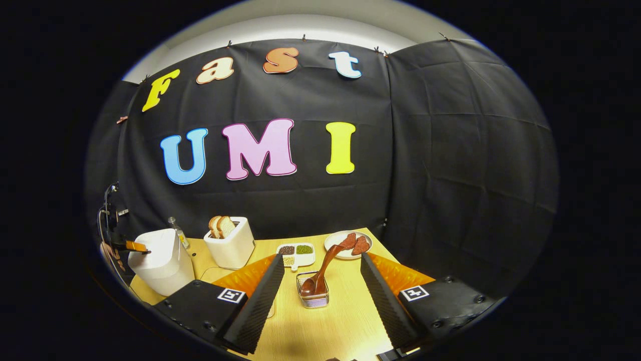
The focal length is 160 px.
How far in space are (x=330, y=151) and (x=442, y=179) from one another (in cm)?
64.7

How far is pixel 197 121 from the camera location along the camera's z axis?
1.916 feet

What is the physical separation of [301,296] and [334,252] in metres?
0.153

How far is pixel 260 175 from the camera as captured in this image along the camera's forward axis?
2.462 ft

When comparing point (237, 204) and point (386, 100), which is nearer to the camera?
point (237, 204)

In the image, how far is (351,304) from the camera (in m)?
0.320

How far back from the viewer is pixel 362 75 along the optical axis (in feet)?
2.658

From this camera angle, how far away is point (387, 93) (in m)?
0.890

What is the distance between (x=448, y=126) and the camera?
0.615 meters

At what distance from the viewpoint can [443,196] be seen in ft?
2.274

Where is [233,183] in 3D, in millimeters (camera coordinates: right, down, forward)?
(-433, -5, 717)

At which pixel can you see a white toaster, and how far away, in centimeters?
(230, 244), 44.8 centimeters

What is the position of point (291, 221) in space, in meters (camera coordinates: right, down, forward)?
(-0.160, 0.227, 0.839)

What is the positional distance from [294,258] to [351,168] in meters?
0.606

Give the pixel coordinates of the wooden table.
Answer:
[340,321]

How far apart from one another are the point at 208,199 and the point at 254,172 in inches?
12.06

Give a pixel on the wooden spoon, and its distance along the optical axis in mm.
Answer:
(328, 258), 368 mm

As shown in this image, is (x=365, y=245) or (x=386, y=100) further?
(x=386, y=100)

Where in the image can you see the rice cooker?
(160, 260)

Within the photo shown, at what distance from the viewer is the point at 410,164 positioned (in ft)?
2.882

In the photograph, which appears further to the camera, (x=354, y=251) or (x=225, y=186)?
(x=225, y=186)

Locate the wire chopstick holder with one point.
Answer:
(313, 300)
